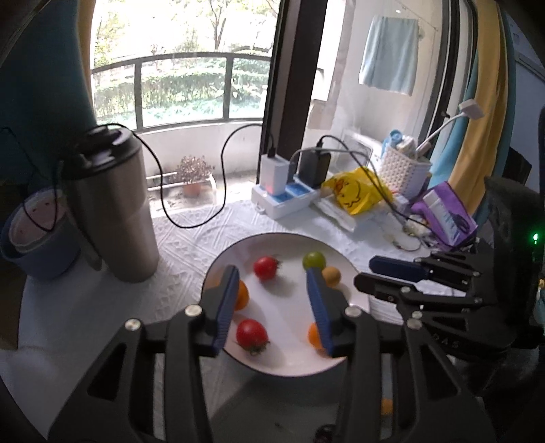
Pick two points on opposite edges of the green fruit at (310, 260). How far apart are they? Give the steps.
True span ≈ 2.8 cm
Opposite edges: (302, 261), (325, 260)
Span in pixels = √((325 − 302)² + (261 − 260)²) = 23 px
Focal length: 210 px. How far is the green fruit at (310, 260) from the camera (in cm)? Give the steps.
Distance from the camera = focal length × true span ÷ span in pixels = 210 × 2.8 ÷ 23 = 25.6 cm
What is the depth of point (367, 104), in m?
1.67
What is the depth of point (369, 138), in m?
1.87
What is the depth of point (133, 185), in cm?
15.4
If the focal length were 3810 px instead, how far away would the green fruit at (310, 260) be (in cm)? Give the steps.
Distance from the camera = focal length × true span ÷ span in pixels = 3810 × 2.8 ÷ 23 = 463.8 cm
